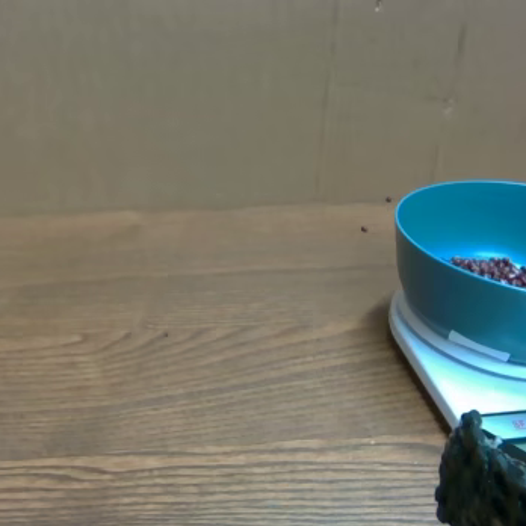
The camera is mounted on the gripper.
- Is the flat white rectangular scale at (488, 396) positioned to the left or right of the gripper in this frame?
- Right.
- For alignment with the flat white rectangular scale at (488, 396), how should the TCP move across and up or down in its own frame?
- Right 0.165 meters, down 0.126 meters.
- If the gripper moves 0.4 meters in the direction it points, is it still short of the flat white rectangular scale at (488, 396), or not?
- No.
